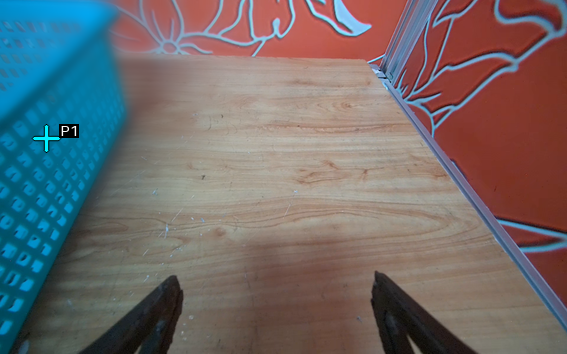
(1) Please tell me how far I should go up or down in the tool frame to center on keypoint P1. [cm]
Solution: 4.4cm up
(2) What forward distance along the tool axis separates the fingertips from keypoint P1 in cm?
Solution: ~7.5cm
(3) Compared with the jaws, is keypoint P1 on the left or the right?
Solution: left
